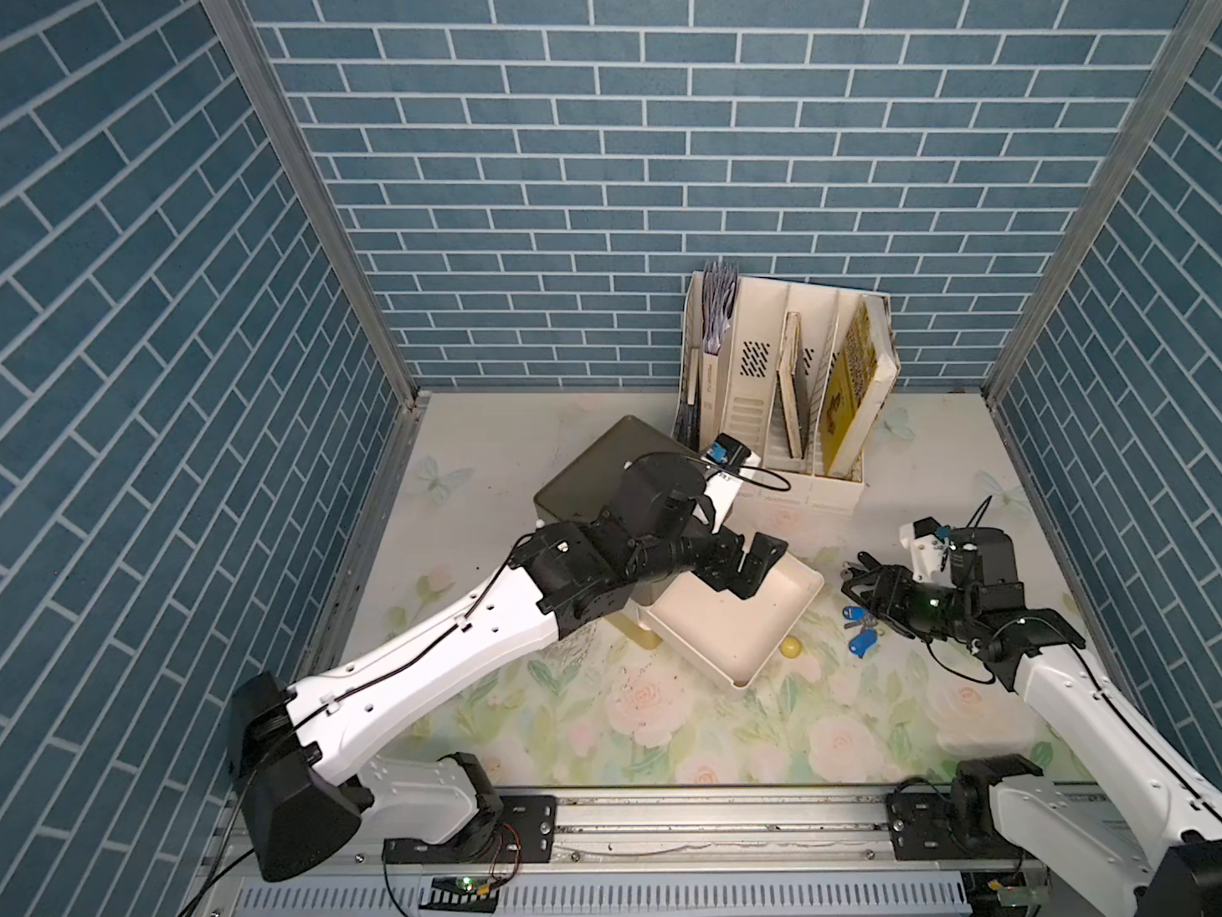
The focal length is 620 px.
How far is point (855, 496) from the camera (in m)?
1.018
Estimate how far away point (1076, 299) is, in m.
1.033
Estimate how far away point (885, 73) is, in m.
0.823
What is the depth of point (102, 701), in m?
0.603
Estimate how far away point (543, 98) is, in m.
0.848
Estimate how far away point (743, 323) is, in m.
1.087
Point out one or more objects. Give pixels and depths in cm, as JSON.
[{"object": "blue spine book", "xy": [716, 320], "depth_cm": 90.1}, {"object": "yellow cover book", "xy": [869, 369], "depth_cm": 91.6}]
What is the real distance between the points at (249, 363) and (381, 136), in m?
0.372
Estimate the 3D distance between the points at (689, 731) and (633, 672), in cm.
11.2
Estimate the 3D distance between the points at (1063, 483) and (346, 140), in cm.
126.4
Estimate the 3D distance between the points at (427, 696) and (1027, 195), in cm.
105.3
